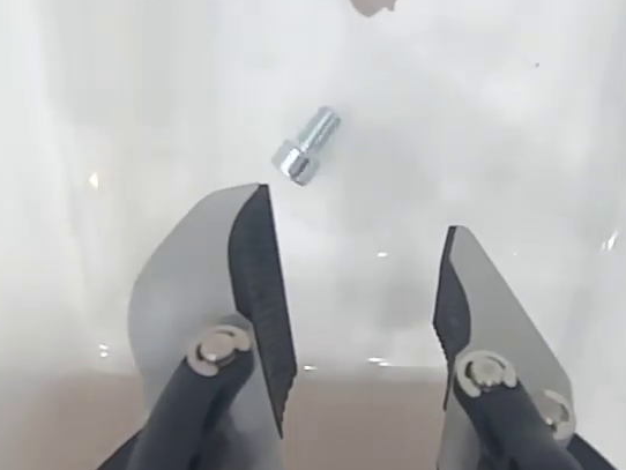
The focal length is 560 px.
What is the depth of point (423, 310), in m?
0.187
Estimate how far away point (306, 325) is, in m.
0.186
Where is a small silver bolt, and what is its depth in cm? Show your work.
Position in the image: (305, 147)
Edge pixels: (285, 175), (336, 111)
Apparent span = √((336 - 285)² + (175 - 111)²) = 82 px
Actual span ≈ 2.4 cm
Distance = focal length · actual span / apparent span = 560 · 2.4 / 82 = 16.4 cm
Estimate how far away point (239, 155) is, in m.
0.160
